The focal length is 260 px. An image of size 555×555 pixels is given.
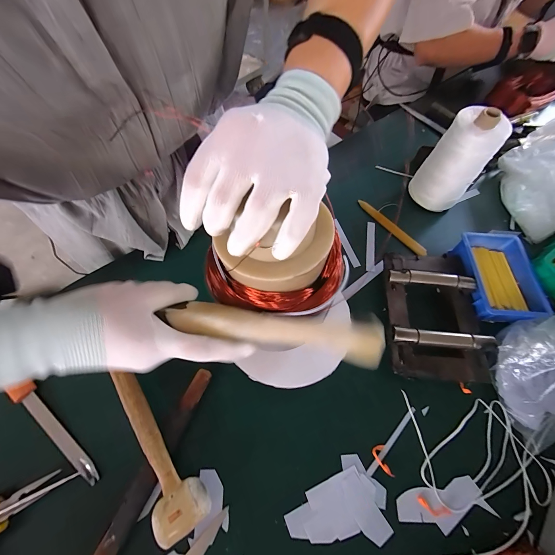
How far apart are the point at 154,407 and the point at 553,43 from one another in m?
1.237

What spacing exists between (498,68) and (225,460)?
113.4 centimetres

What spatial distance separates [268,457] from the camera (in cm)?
34.5

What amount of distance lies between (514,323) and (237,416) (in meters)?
0.443

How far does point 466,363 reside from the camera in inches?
14.40

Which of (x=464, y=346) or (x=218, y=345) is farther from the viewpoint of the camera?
(x=464, y=346)

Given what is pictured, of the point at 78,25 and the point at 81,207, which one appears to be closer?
the point at 78,25

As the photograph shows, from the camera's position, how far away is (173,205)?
1.389ft

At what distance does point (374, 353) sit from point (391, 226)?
34.8 cm

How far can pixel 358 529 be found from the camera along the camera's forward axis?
307 mm

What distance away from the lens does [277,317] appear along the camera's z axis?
246 mm

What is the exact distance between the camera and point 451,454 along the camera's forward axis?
343 mm

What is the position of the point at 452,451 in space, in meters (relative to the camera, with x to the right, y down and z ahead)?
(0.231, 0.230, 0.345)

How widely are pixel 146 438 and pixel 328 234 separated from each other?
1.036ft

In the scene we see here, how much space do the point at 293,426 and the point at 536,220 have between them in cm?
58.2

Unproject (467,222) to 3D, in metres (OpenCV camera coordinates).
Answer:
(0.425, -0.124, 0.584)

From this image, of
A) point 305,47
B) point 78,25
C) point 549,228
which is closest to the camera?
point 78,25

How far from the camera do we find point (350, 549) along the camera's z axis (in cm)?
29.9

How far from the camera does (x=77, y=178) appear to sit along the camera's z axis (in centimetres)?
28.6

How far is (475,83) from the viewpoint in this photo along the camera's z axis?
772 mm

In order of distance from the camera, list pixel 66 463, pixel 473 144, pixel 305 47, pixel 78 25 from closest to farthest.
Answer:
pixel 78 25 → pixel 305 47 → pixel 66 463 → pixel 473 144

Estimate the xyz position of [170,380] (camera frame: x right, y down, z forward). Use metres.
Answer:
(-0.145, 0.139, 0.351)

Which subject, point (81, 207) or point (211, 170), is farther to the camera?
point (81, 207)
